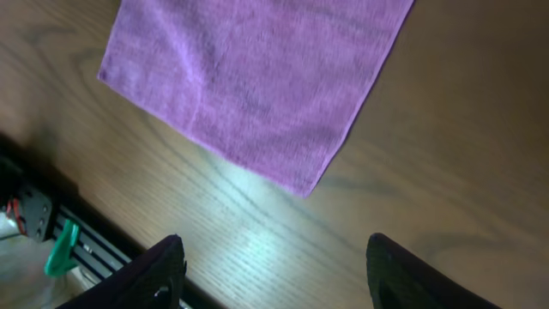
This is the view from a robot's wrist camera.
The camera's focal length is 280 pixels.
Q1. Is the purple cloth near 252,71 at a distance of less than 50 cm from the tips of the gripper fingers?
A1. Yes.

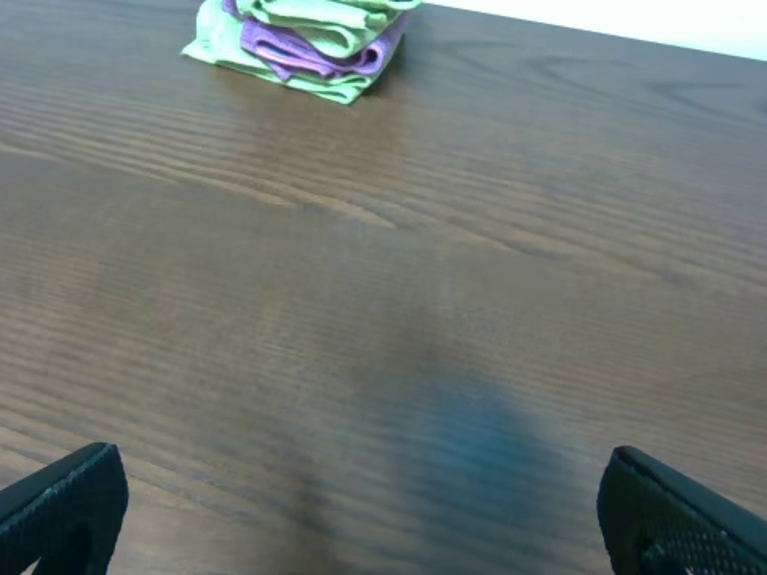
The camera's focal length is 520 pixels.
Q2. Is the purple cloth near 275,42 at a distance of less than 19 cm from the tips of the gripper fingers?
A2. No.

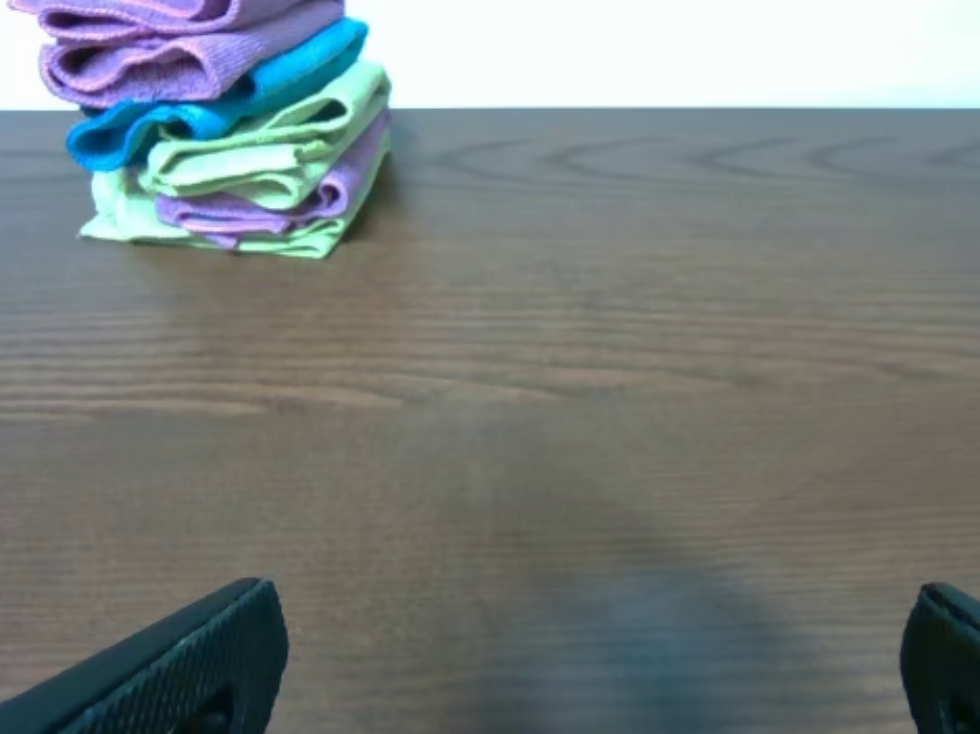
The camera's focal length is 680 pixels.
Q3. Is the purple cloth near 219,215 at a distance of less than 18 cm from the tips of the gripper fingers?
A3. No.

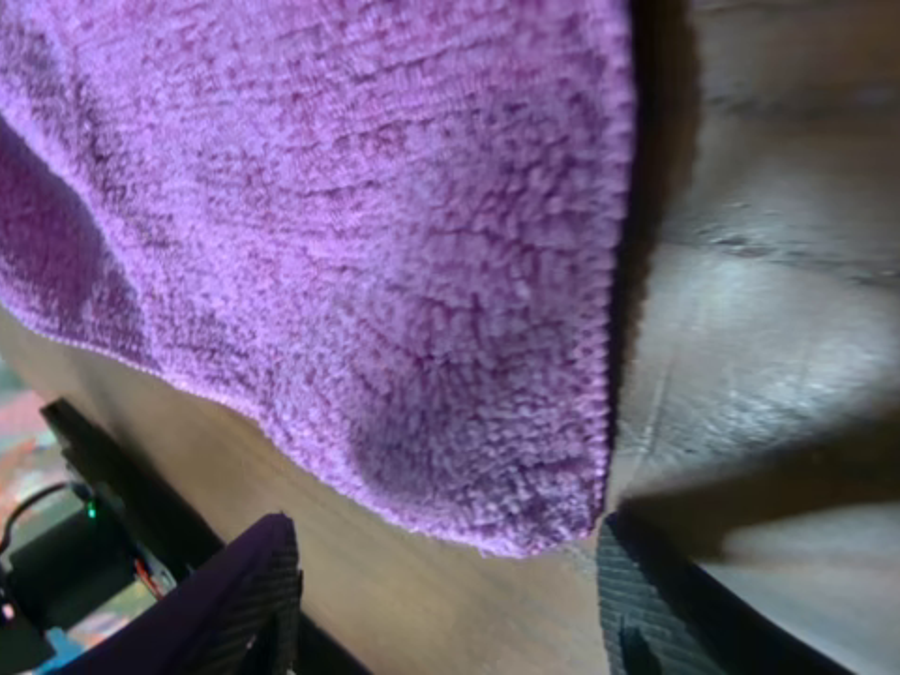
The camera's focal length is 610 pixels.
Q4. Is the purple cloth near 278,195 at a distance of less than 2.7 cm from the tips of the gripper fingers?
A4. No.

